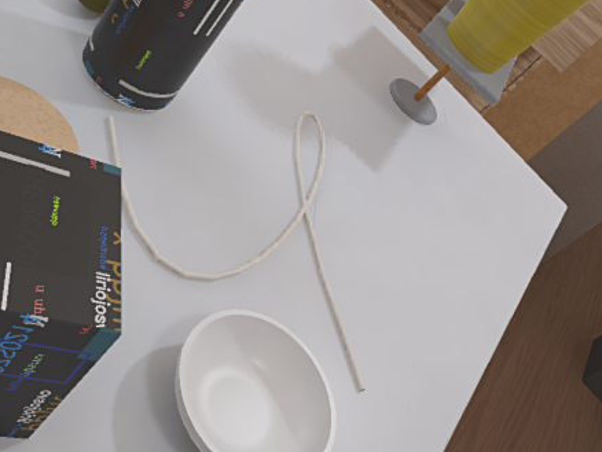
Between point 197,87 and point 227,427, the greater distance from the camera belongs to point 197,87.
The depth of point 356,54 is seven hundred fourteen millimetres.
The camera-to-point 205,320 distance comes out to three hundred sixty millimetres.
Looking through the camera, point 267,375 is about three hundred ninety millimetres away.
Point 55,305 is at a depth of two hundred thirty-eight millimetres.
